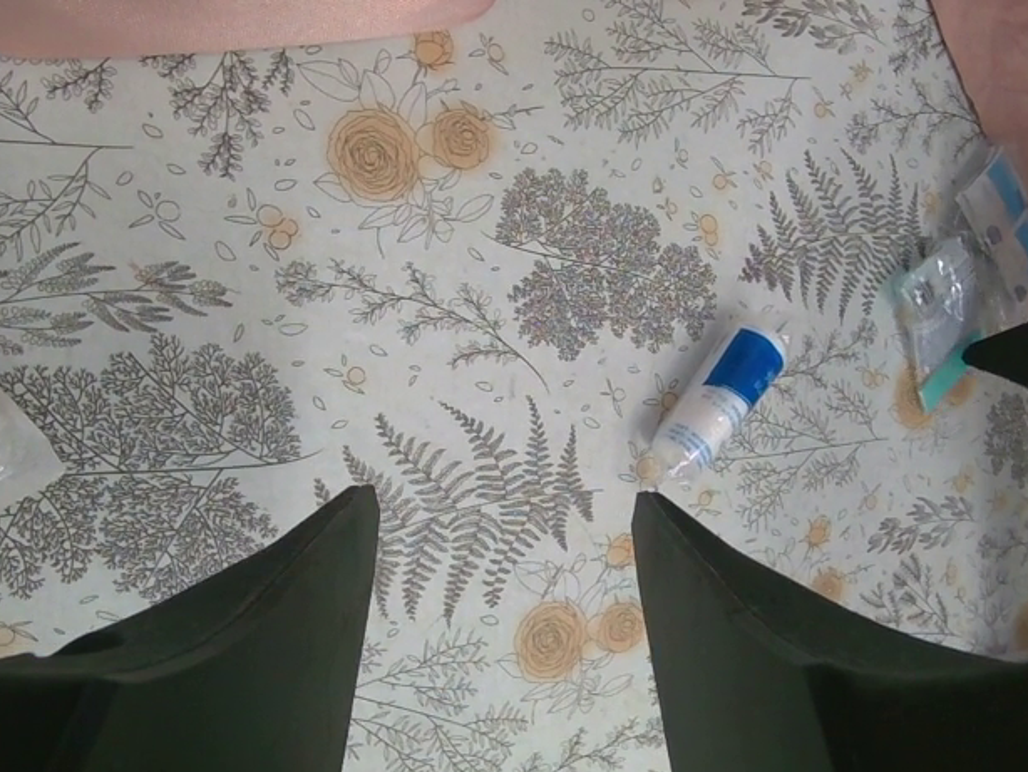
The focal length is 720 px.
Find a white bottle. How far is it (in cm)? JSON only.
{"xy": [742, 367], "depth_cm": 35.7}
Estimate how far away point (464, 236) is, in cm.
32.1
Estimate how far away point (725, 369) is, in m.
0.36
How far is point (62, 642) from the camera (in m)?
0.26
